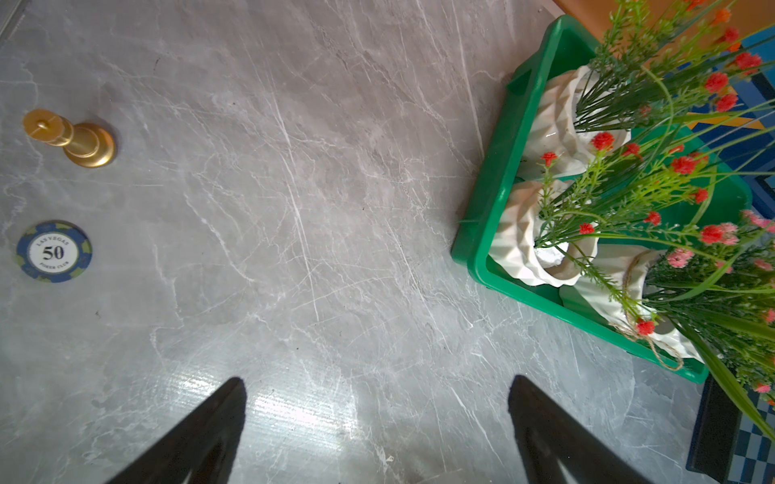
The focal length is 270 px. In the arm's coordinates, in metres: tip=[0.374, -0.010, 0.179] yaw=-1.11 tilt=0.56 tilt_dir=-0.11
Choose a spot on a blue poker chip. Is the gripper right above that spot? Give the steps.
Blue poker chip: pixel (68, 254)
Where the gripper would land: (323, 295)
Gap right in the image: about -0.180 m
Gap up in the image: about 0.040 m
Image right, in the arm's axes = (cos(yaw), sin(yaw)) = (cos(-1.11), sin(-1.11)) = (0.445, -0.896)
Image up, in the arm's axes = (-sin(yaw), cos(yaw)) = (0.896, 0.445)
Move = gap right * image right + gap up * image up = -0.180 * (0.445, -0.896) + 0.040 * (0.896, 0.445) = (-0.044, 0.179) m
Goal = tip + move = (0.374, -0.010) + (-0.044, 0.179) = (0.330, 0.169) m
Length of the move = sqrt((-0.044)^2 + 0.179^2) = 0.184 m
Lined up (within 0.02 m)? 0.184 >= 0.02, so no
